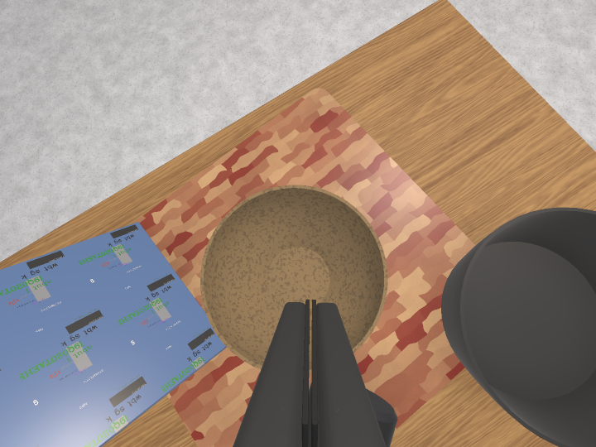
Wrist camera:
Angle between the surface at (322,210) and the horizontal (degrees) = 64
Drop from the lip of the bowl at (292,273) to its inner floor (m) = 0.070
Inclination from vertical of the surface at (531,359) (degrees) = 90
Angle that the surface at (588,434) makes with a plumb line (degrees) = 10
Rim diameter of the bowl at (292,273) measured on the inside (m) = 0.146
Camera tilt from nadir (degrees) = 14
